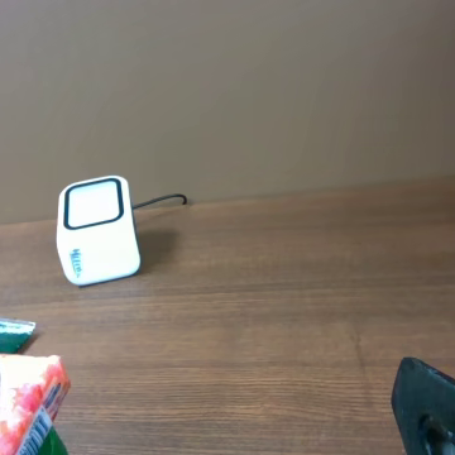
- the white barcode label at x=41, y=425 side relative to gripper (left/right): left
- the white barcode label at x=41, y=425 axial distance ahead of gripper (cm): 6.4
